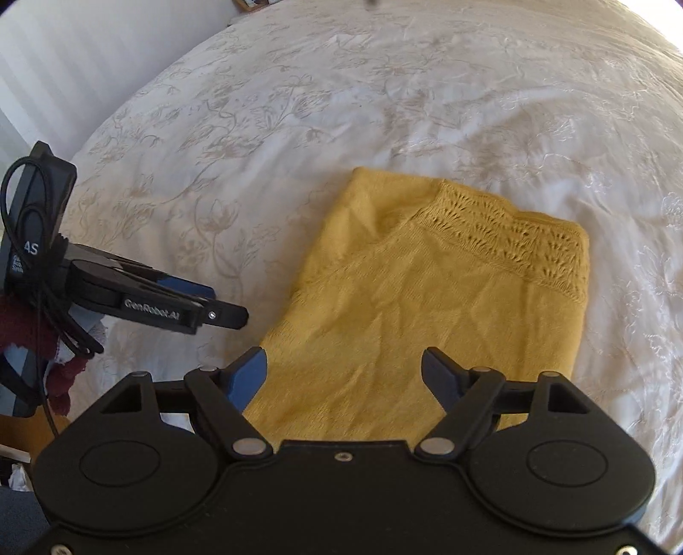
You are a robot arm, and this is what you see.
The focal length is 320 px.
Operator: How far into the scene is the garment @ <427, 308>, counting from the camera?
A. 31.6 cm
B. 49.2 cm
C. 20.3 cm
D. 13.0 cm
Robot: C
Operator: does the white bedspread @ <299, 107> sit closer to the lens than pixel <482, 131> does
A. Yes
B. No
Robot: B
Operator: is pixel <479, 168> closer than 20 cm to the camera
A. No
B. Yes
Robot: A
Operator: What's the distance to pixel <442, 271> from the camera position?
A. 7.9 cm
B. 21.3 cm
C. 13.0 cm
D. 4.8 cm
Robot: B
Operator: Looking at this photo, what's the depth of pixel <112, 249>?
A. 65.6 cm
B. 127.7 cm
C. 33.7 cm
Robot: C
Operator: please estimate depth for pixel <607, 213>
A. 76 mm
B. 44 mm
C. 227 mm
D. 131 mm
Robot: C
